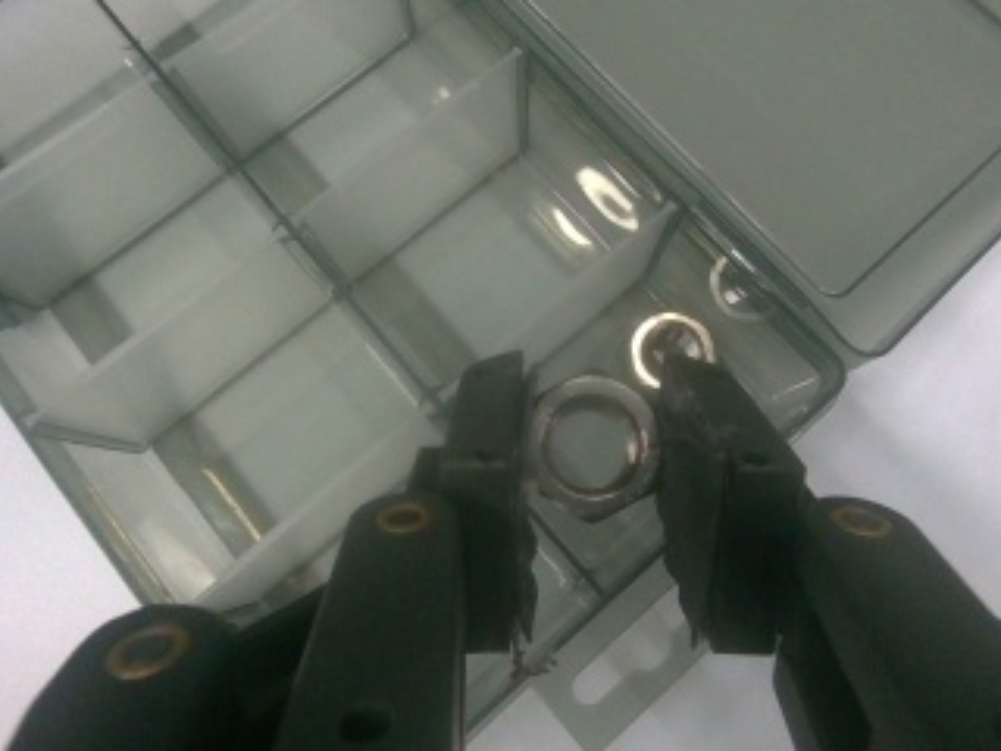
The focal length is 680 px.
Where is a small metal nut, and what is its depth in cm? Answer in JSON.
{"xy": [592, 505], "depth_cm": 9.3}
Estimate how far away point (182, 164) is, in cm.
17.1
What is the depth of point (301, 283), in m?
0.158
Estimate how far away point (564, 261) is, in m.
0.178
